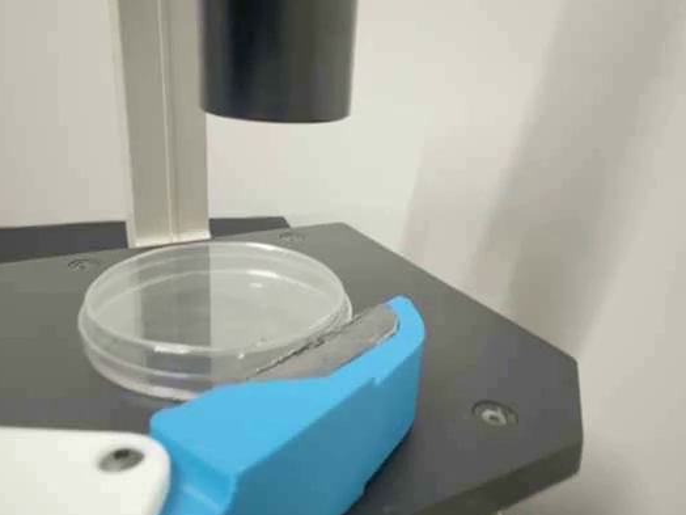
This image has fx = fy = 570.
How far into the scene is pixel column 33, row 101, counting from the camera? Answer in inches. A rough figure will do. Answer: roughly 29 inches
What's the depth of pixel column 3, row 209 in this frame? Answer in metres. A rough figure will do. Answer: roughly 0.75 metres
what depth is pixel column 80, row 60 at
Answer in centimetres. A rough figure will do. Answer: roughly 73 centimetres
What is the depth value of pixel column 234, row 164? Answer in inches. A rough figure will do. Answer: roughly 26 inches
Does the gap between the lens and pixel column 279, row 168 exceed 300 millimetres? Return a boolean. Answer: true
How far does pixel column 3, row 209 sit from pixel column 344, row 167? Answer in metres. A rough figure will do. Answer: roughly 0.51 metres
